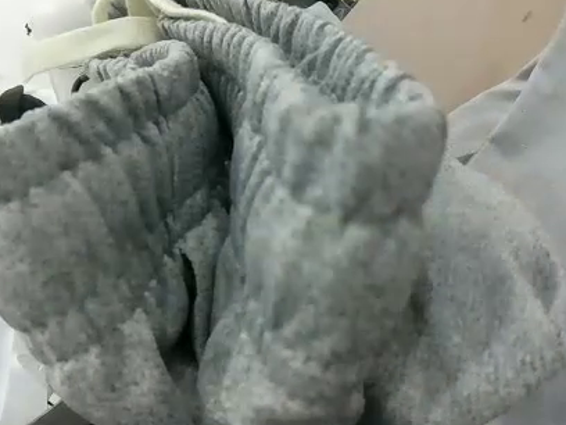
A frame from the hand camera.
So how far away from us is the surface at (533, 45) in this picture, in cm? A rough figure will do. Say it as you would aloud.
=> thirty-four centimetres
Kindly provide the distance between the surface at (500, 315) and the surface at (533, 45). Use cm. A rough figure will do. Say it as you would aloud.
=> thirty-four centimetres
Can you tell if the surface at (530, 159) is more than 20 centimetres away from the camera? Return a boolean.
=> true
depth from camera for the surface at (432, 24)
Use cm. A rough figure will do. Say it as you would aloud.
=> forty-nine centimetres
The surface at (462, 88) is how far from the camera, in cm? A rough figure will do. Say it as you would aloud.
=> forty centimetres
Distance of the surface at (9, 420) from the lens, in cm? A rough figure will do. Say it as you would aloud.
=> seventy-two centimetres
